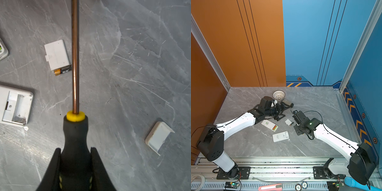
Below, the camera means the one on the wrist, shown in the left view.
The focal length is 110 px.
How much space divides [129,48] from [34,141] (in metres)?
0.264

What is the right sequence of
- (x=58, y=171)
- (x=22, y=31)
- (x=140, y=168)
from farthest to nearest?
(x=140, y=168)
(x=22, y=31)
(x=58, y=171)

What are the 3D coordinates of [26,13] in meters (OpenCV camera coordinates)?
(-0.138, -0.156, 0.191)

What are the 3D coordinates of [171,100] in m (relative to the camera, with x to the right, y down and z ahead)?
(0.161, 0.011, 0.269)

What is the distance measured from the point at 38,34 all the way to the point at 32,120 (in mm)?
162

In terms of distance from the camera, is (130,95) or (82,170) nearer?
(82,170)

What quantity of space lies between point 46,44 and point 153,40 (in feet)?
0.763

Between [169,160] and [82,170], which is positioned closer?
[82,170]

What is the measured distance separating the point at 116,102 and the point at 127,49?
0.111 m

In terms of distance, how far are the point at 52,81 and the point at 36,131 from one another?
0.095 meters

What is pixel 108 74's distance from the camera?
9.12 inches

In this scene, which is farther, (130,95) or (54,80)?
(130,95)

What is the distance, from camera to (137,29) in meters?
0.254

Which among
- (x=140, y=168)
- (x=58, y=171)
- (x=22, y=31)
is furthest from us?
(x=140, y=168)

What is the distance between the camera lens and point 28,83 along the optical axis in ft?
0.618

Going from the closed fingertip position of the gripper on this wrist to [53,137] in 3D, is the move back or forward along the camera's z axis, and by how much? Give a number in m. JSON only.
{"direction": "forward", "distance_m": 0.104}

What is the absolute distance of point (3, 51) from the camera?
16.7cm

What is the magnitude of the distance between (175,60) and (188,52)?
0.125 feet

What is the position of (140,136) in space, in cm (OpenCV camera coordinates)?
(9.1, 8.0, 24.6)

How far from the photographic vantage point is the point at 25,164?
7.17 inches

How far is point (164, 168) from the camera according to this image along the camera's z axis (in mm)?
257

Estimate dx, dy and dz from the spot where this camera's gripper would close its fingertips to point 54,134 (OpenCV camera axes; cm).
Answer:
(-6.2, 2.4, 10.5)

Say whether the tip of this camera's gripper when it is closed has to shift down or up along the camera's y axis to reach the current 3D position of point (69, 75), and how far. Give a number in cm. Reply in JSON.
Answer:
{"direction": "up", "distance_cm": 8.5}

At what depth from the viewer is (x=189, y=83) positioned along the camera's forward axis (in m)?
0.283

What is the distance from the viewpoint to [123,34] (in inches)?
9.63

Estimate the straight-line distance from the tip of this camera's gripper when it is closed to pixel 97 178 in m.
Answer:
0.035

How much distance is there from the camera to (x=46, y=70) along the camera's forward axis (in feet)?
0.650
